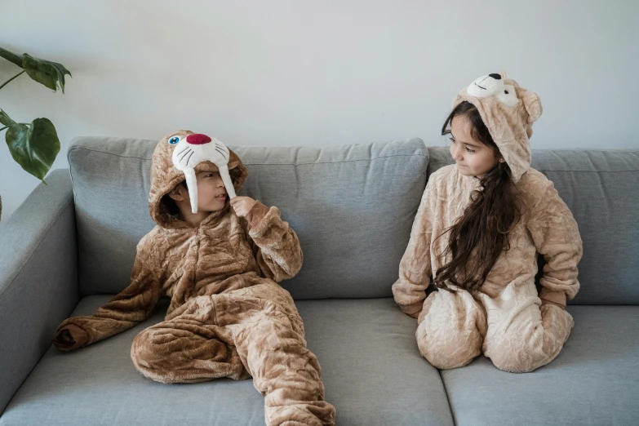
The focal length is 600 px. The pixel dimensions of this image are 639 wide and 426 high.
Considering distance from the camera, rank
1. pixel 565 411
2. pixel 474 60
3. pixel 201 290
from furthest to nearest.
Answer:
1. pixel 474 60
2. pixel 201 290
3. pixel 565 411

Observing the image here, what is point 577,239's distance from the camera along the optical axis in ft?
5.79

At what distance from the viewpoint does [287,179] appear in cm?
190

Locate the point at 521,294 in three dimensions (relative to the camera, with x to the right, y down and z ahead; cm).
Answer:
(59, 23, 173)

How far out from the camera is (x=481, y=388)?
5.04ft

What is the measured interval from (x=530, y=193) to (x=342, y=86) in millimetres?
764

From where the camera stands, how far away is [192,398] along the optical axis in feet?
4.90

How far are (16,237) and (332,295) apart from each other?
0.96 metres

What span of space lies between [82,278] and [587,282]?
5.34ft

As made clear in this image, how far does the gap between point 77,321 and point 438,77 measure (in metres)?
1.42

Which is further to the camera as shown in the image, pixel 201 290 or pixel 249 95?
pixel 249 95

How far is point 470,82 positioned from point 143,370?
1.43 meters

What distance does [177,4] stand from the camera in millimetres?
2006

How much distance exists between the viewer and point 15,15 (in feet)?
6.56

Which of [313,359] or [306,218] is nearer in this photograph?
[313,359]

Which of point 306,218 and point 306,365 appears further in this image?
point 306,218

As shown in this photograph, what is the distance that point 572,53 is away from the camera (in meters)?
2.10

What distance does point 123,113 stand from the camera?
7.02 feet

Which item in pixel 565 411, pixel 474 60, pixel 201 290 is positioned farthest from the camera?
pixel 474 60

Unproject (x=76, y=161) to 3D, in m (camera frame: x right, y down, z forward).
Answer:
(-0.76, -0.16, 1.88)

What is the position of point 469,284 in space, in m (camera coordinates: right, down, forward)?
(0.45, 0.21, 1.78)

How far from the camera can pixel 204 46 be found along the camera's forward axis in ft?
6.76

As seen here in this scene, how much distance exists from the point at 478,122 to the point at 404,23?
0.62 metres
